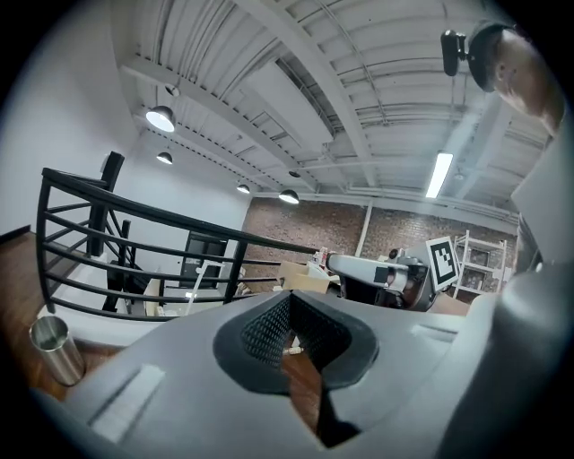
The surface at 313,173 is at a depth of 4.0 m.
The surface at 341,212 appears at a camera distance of 3.8 m.
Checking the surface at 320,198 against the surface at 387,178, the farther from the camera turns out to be the surface at 320,198.
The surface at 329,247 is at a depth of 3.8 m.
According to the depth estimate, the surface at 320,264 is 1.4 m from the camera.
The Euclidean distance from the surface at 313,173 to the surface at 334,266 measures 4.2 m.
